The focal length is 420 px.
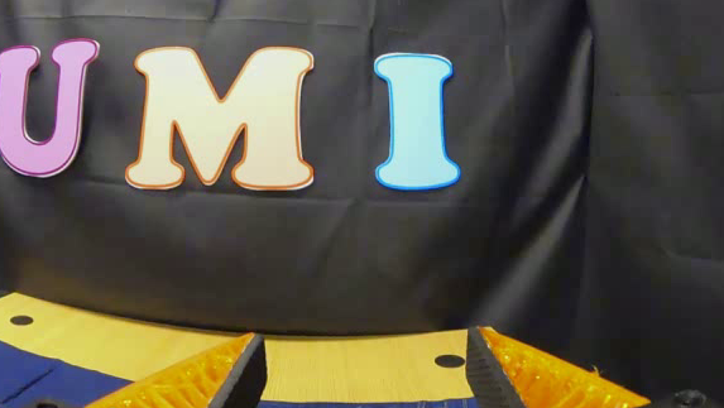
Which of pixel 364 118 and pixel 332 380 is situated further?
pixel 364 118

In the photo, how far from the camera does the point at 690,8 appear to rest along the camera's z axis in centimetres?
61.0

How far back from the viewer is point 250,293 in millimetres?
756

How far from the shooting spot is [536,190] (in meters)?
0.861

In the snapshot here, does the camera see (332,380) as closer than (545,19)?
Yes

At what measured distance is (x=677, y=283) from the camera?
681 millimetres

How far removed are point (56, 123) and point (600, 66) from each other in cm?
130.4

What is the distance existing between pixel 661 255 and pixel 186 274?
1.009 metres

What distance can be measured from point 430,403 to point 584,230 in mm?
639

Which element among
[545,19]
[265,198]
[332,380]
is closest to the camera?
[332,380]

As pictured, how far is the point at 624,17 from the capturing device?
791mm

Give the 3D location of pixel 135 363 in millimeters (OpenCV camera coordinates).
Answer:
(-391, 330, 577)

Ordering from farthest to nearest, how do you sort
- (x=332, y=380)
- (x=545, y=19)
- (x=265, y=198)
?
(x=545, y=19), (x=265, y=198), (x=332, y=380)

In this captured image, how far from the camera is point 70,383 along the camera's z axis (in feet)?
1.302

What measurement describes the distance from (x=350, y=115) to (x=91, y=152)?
0.531 meters

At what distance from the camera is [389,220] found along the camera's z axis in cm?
78.7

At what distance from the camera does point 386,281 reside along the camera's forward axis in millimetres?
801

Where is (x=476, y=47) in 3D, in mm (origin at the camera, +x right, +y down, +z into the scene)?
(261, -395, 819)

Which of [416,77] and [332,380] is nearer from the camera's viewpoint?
[332,380]

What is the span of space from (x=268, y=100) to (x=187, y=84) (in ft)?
0.553

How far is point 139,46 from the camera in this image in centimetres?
67.6

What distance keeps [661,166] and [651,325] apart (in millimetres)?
420

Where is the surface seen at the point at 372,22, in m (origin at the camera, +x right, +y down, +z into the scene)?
(0.021, -0.436, 0.778)
